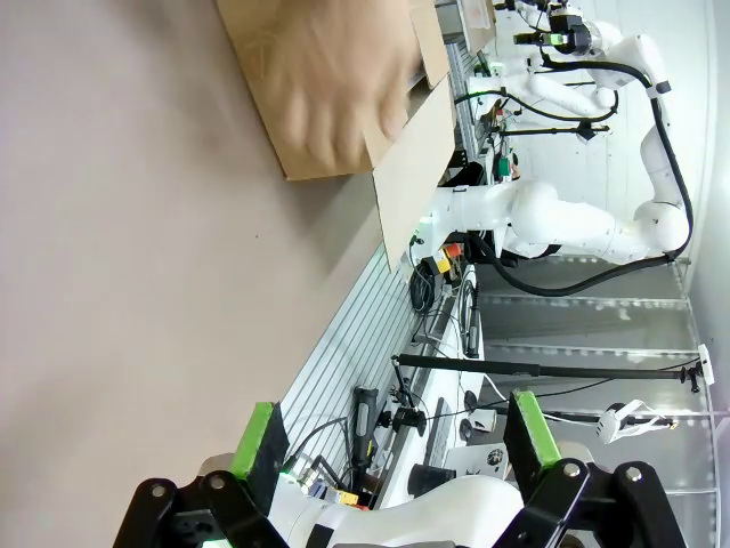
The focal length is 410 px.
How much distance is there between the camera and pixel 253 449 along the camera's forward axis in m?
0.116

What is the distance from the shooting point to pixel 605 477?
0.285ft

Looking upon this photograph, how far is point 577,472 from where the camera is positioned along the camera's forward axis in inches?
3.32

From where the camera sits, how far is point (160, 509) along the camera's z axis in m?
0.085

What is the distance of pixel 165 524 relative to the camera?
0.275ft

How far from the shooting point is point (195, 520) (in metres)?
0.090

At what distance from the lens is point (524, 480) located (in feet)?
0.360
